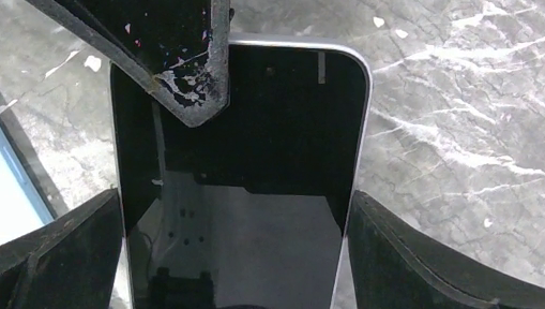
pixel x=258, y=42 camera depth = 5 inches.
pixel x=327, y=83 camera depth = 5 inches.
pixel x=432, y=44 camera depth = 8 inches.
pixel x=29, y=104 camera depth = 8 inches.
